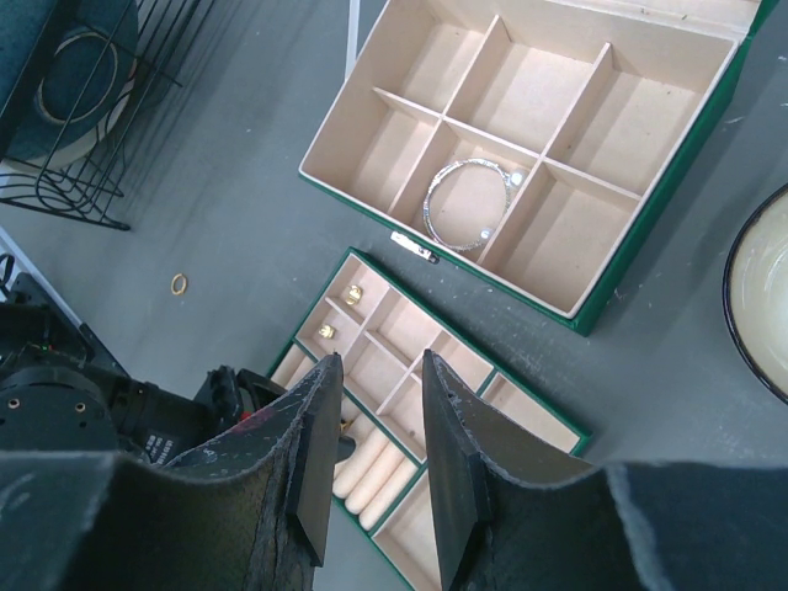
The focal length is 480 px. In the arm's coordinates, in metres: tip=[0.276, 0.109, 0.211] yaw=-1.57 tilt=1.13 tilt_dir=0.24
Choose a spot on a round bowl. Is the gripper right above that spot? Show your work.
Round bowl: at (756, 270)
Where the gripper would land: (509, 382)
Offset right in the picture ≈ 0.131 m
Offset up in the picture ≈ 0.053 m
Picture right, in the arm's axes = (cos(yaw), sin(yaw)) = (cos(-1.57), sin(-1.57)) = (0.001, -1.000)
Picture up, in the arm's axes = (-sin(yaw), cos(yaw)) = (1.000, 0.001)
Move = offset right · picture right + offset up · picture up = 0.131 · (0.001, -1.000) + 0.053 · (1.000, 0.001) = (0.053, -0.131) m
Goal = tip + move = (0.276, 0.109) + (0.053, -0.131) = (0.329, -0.022) m
Distance to move = √(0.053² + (-0.131)²) = 0.141 m
Lined up (within 0.02 m)? 0.141 ≥ 0.02, so no
